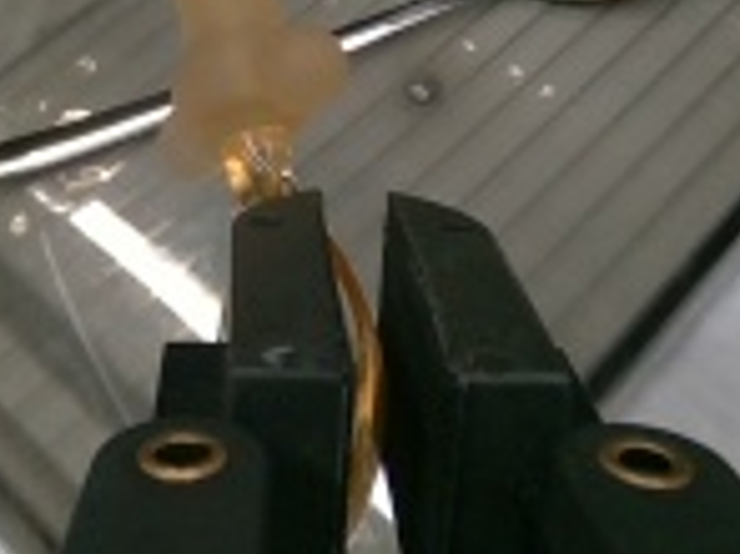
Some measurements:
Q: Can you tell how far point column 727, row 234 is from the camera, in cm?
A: 23.5 cm
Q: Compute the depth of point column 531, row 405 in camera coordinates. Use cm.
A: 7.6 cm
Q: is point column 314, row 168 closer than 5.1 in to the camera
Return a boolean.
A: false
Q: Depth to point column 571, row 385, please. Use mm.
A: 76 mm
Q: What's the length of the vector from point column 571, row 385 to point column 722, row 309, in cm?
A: 15.9 cm
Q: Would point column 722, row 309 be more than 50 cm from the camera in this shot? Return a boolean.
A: false
